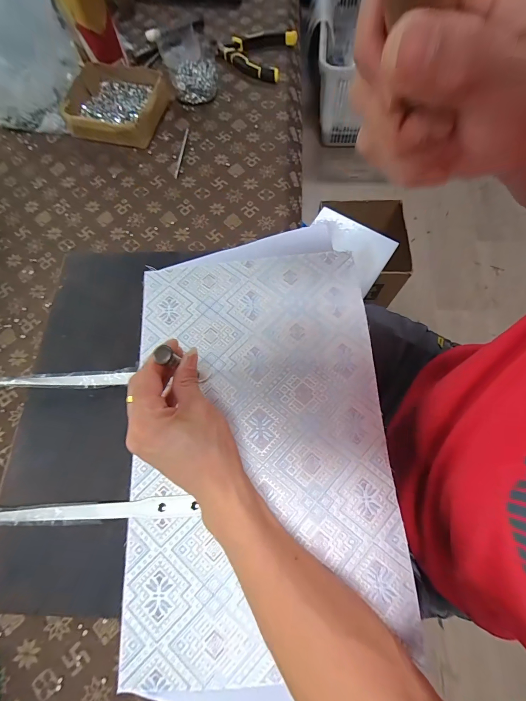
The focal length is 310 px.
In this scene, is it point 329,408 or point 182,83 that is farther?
point 182,83

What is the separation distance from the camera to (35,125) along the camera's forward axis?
488mm

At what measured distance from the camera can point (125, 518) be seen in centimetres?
30.6

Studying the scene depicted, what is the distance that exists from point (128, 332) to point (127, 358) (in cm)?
3.4

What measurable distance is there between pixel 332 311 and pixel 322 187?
1.253m

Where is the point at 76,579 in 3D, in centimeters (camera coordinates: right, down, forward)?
(-17.6, 21.6, 29.4)

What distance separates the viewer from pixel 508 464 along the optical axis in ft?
0.755

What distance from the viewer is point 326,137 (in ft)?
4.488

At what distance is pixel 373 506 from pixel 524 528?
0.138m

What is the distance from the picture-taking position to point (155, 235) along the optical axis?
43.2 centimetres

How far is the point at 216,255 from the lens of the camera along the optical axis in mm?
404

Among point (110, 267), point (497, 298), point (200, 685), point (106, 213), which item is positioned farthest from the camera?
point (497, 298)

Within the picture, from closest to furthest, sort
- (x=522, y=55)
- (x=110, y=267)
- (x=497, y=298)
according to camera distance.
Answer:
(x=522, y=55)
(x=110, y=267)
(x=497, y=298)

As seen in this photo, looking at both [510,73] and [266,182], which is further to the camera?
[266,182]

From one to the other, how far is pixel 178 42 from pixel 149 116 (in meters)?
0.198

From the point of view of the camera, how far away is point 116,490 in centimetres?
32.1

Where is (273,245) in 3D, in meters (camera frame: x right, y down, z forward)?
(0.014, -0.135, 0.403)

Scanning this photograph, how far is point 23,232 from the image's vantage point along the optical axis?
442 millimetres

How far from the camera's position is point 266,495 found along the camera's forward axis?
1.019 ft

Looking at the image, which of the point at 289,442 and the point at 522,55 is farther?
the point at 289,442

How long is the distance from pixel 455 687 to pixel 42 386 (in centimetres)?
117.2

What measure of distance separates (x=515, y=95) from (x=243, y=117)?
475 millimetres

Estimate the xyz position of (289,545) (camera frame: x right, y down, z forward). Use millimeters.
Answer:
(21, 154, 245)
